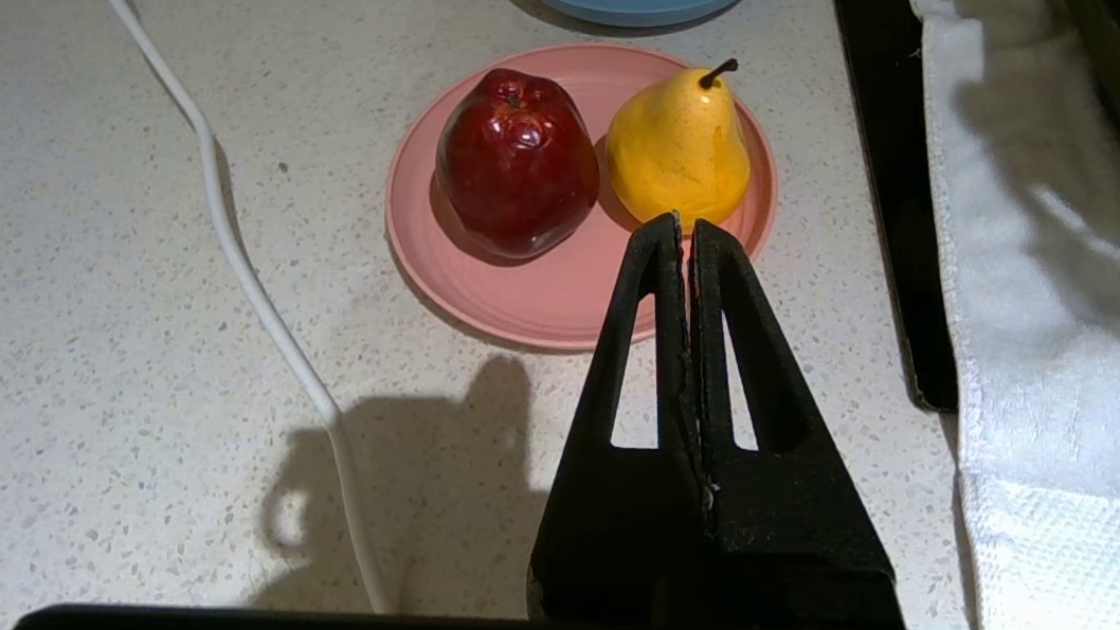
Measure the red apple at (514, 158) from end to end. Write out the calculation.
Actual size ≈ 7.1 cm
Opposite edges: (475, 88), (560, 240)
Size in pixels = √((560 − 475)² + (240 − 88)²) = 174 px
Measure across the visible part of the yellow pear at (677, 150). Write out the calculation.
Actual size ≈ 5.8 cm
Opposite edges: (608, 159), (744, 142)
Size in pixels = √((744 − 608)² + (159 − 142)²) = 137 px
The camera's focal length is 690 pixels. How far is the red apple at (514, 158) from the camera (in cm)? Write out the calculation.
Distance = focal length × actual size ÷ size in pixels = 690 × 7.1 ÷ 174 = 28.2 cm
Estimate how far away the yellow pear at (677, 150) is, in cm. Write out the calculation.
Distance = focal length × actual size ÷ size in pixels = 690 × 5.8 ÷ 137 = 29.2 cm
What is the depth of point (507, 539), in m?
0.253
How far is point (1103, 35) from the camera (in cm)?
33.1
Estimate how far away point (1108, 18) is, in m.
0.324
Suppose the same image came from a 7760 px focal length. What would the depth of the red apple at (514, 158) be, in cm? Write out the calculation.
Distance = focal length × actual size ÷ size in pixels = 7760 × 7.1 ÷ 174 = 316.6 cm
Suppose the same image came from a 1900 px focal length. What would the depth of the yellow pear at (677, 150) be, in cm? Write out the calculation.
Distance = focal length × actual size ÷ size in pixels = 1900 × 5.8 ÷ 137 = 80.4 cm
